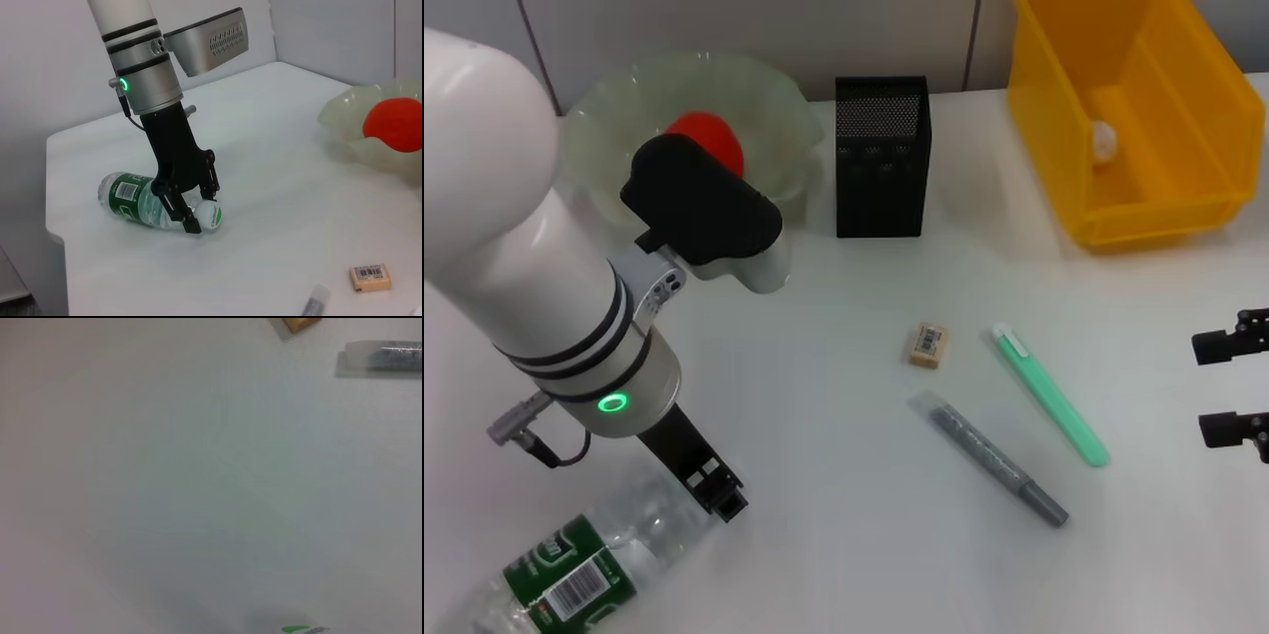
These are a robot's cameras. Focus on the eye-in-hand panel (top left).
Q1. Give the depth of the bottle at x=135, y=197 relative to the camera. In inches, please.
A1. The bottle at x=135, y=197 sits about 19.5 in away.

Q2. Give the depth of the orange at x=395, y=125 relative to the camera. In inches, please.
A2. The orange at x=395, y=125 sits about 20.7 in away.

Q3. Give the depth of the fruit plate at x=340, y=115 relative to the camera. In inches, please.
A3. The fruit plate at x=340, y=115 sits about 24.0 in away.

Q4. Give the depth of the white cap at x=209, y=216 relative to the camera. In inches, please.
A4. The white cap at x=209, y=216 sits about 17.8 in away.

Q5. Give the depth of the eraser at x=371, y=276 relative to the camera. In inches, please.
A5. The eraser at x=371, y=276 sits about 14.3 in away.

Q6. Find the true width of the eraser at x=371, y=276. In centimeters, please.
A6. It measures about 2.3 cm.

